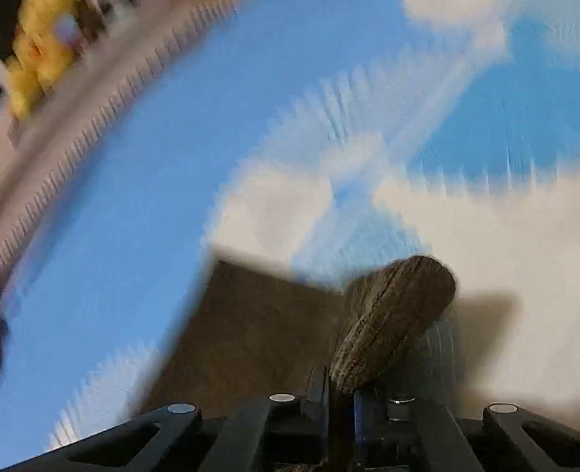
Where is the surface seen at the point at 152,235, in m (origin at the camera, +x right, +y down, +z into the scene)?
(-0.137, -0.002, 0.451)

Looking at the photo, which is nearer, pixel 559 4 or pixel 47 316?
pixel 559 4

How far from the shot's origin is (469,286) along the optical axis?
20.1cm

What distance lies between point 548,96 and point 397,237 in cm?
12.7

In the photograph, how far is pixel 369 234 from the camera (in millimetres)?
264

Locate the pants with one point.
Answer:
(397, 322)

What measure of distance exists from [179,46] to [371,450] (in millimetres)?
992

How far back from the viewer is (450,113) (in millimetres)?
280

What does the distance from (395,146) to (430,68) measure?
0.082 meters

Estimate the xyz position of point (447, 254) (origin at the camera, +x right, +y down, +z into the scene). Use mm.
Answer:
(77, 9, 220)

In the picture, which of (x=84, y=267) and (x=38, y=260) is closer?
(x=84, y=267)

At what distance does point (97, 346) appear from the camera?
40.6 centimetres

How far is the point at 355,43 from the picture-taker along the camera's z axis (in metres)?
0.420

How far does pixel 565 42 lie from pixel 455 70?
0.083 metres

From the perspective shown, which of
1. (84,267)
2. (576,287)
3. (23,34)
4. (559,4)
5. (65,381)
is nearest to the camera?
(576,287)

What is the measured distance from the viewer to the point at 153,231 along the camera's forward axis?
0.453m

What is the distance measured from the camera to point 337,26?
1.539ft

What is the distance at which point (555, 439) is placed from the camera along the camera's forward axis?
0.070m
